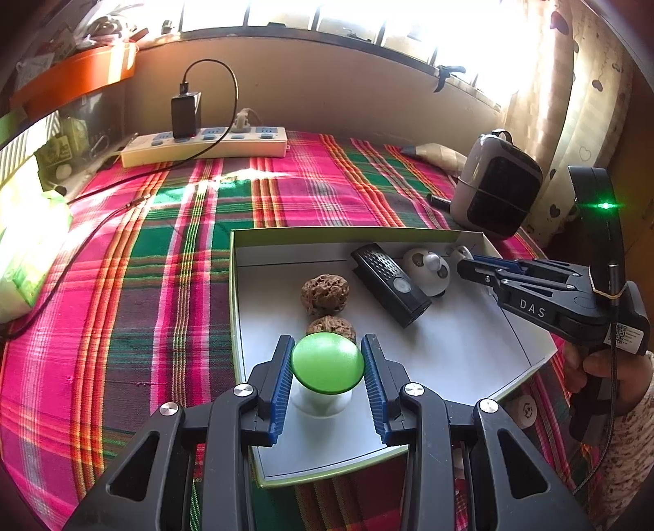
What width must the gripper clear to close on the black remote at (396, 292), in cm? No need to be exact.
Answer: Around 3 cm
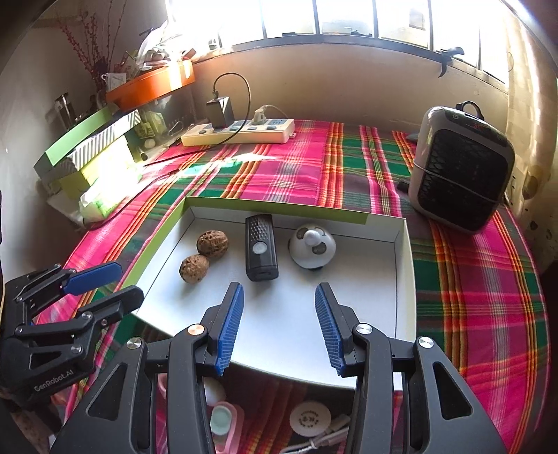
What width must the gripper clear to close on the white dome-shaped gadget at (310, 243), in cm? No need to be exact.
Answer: Around 4 cm
